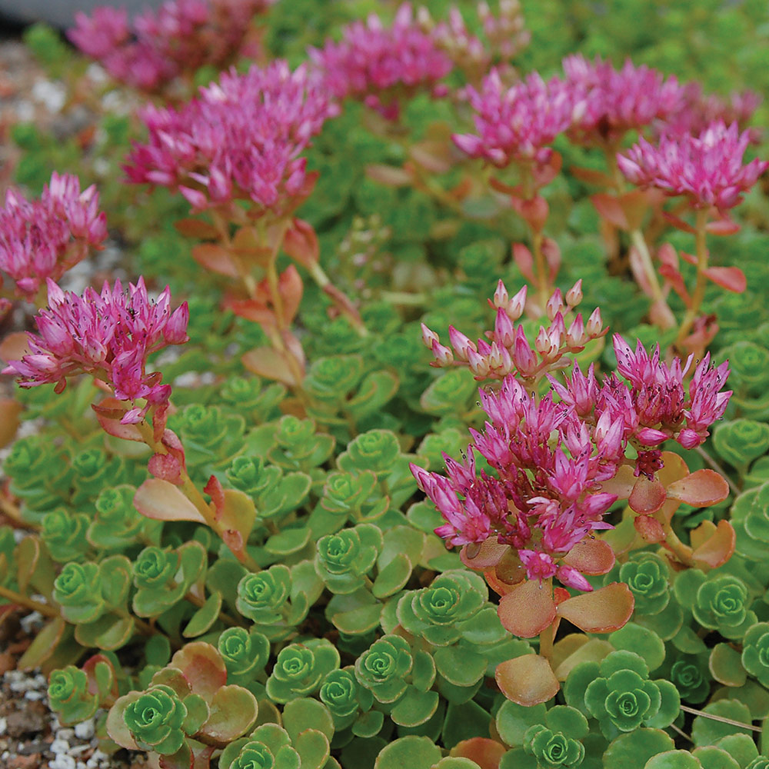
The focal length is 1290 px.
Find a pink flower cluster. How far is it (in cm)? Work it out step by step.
Location: (563, 444)
Edge pixels: (436, 529), (708, 356)
Apparent span = √((708 - 436)² + (529 - 356)²) = 322 px
True span ≈ 6.9 cm
Distance from the camera = focal length · true span / apparent span = 1290 · 6.9 / 322 = 27.6 cm
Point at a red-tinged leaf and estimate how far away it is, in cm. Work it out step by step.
Location: (599, 608)
Edge pixels: (560, 617), (634, 601)
Apparent span = √((634 - 560)² + (617 - 601)²) = 76 px
True span ≈ 1.7 cm
Distance from the camera = focal length · true span / apparent span = 1290 · 1.7 / 76 = 28.9 cm
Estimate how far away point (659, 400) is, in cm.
28.4
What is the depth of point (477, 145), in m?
0.37
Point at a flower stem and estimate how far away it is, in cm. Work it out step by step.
Location: (700, 276)
Edge pixels: (679, 345), (707, 211)
Apparent span = √((707 - 679)² + (345 - 211)²) = 137 px
True span ≈ 3.8 cm
Distance from the camera = focal length · true span / apparent span = 1290 · 3.8 / 137 = 35.8 cm
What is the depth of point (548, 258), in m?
0.38
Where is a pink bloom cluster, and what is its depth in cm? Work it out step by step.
Location: (236, 138)
Edge pixels: (128, 177), (333, 106)
Apparent span = √((333 - 128)² + (177 - 106)²) = 217 px
True span ≈ 6.2 cm
Distance from the camera = focal length · true span / apparent span = 1290 · 6.2 / 217 = 36.9 cm
